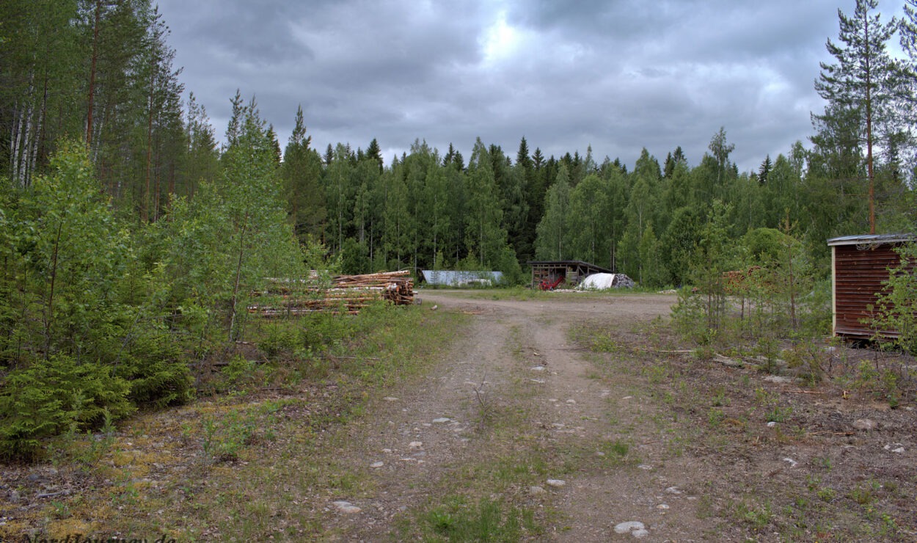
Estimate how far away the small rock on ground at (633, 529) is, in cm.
368.9
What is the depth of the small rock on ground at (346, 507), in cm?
401.6
